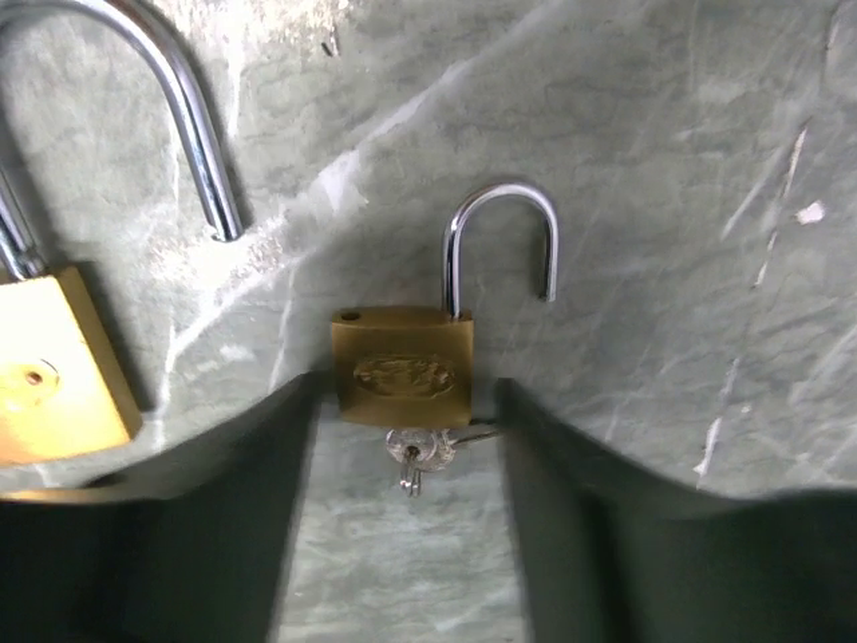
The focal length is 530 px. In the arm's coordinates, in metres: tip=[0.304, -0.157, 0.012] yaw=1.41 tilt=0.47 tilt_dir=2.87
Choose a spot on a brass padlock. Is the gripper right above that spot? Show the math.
Brass padlock: at (403, 358)
Where the gripper would land: (405, 387)
Gap right in the image ≈ 0.000 m
Gap up in the image ≈ 0.014 m
Image right, in the arm's axes = (cos(yaw), sin(yaw)) = (cos(1.41), sin(1.41)) = (0.160, 0.987)
Image up, in the arm's axes = (-sin(yaw), cos(yaw)) = (-0.987, 0.160)
Move = gap right * image right + gap up * image up = 0.000 * (0.160, 0.987) + 0.014 * (-0.987, 0.160) = (-0.014, 0.002) m
Target = tip + move = (0.304, -0.157) + (-0.014, 0.002) = (0.290, -0.155) m
Length of the move = sqrt((-0.014)^2 + 0.002^2) = 0.014 m
Lined up (within 0.02 m)? 0.014 < 0.02, so yes
